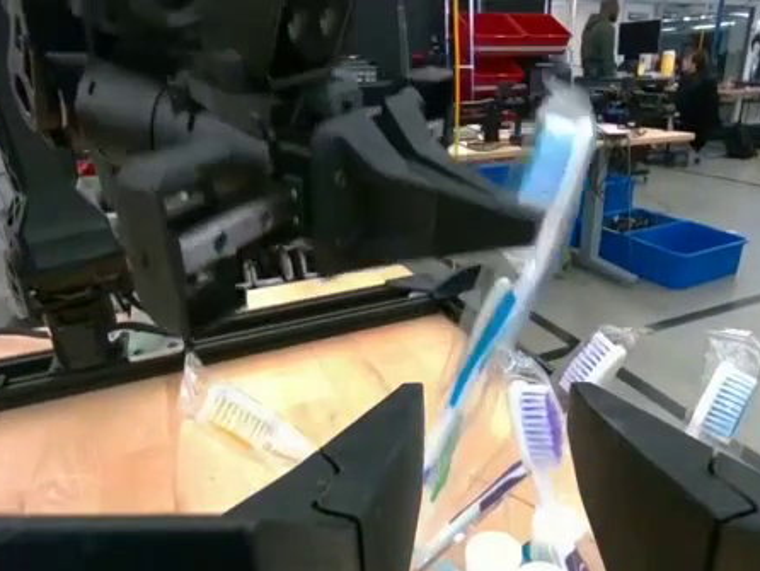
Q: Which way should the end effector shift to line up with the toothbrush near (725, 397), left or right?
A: right
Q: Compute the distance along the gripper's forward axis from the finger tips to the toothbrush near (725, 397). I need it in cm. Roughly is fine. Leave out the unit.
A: 9
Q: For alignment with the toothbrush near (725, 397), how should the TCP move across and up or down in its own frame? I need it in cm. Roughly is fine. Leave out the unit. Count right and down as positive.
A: [10, 5]
